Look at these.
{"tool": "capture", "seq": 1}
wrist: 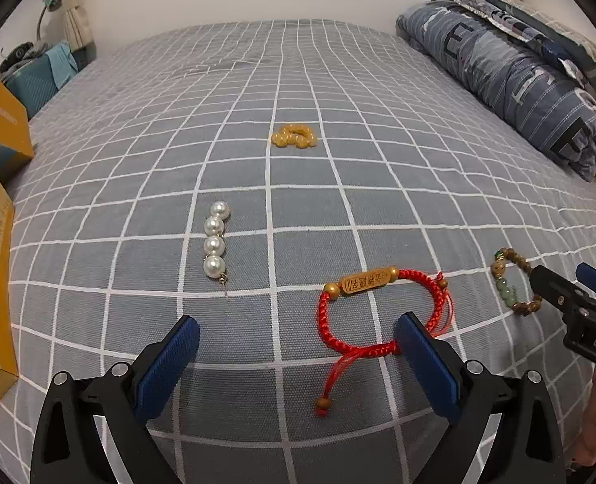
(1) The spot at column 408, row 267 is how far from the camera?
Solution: The image puts the spot at column 408, row 267 at a depth of 13.2 centimetres.
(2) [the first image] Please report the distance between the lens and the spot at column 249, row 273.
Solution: Seen from the camera, the spot at column 249, row 273 lies at a depth of 12.5 centimetres.
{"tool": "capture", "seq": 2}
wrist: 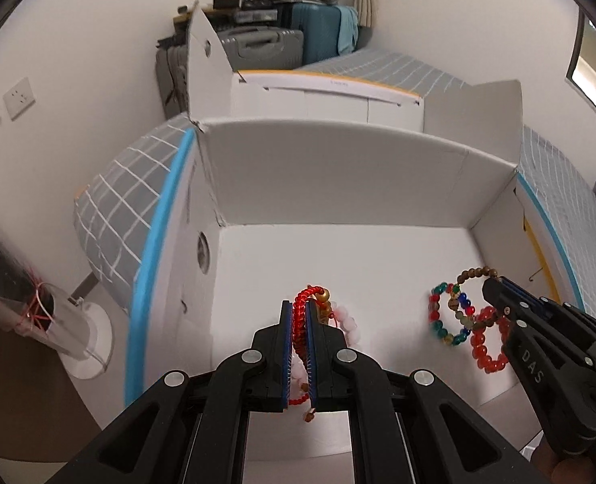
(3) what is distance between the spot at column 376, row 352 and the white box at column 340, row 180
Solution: The real-world distance between the spot at column 376, row 352 and the white box at column 340, row 180 is approximately 15.5 centimetres.
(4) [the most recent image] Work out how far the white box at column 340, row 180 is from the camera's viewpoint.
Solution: The distance from the camera to the white box at column 340, row 180 is 21.3 centimetres.
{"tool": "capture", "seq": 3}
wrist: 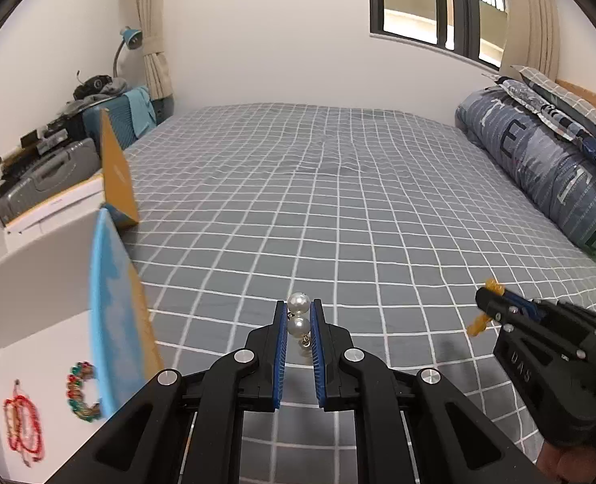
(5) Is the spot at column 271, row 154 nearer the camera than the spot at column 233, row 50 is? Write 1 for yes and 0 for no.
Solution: 1
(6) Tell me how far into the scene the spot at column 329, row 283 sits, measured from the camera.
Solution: The distance between the lens and the spot at column 329, row 283 is 28.0 centimetres.
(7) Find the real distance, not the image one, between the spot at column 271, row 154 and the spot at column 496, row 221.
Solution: The direct distance between the spot at column 271, row 154 and the spot at column 496, row 221 works out to 59.6 centimetres.
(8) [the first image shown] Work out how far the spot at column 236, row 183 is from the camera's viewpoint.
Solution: In camera coordinates, the spot at column 236, row 183 has a depth of 16.4 centimetres.
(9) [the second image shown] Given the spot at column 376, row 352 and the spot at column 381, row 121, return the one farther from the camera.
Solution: Of the spot at column 376, row 352 and the spot at column 381, row 121, the more remote from the camera is the spot at column 381, row 121.
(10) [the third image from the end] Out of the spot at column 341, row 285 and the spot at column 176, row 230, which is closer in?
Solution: Comparing how far the spot at column 341, row 285 and the spot at column 176, row 230 are from the camera, the nearer is the spot at column 341, row 285.
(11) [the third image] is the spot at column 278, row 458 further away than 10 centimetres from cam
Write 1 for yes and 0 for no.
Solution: 1
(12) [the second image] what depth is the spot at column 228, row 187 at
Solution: From the lens, the spot at column 228, row 187 is about 20.7 centimetres away.
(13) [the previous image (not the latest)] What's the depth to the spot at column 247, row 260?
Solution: The depth of the spot at column 247, row 260 is 23.1 centimetres.
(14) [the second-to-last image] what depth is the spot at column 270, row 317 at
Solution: Along the camera's viewing axis, the spot at column 270, row 317 is 20.3 centimetres out.
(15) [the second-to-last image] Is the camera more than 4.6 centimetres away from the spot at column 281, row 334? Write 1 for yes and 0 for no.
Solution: 1
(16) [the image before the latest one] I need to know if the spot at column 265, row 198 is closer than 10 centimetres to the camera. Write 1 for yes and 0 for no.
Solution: 0
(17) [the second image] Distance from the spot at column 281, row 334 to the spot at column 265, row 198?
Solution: The distance of the spot at column 265, row 198 from the spot at column 281, row 334 is about 15.6 centimetres.
